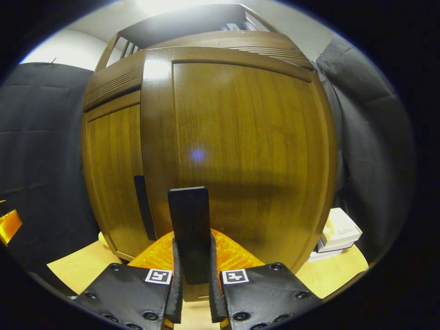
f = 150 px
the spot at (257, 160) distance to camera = 0.155 m
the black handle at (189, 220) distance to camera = 0.104 m
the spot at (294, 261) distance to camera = 0.187 m
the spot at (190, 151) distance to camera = 0.149 m
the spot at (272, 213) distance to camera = 0.167 m
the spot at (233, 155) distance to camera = 0.154 m
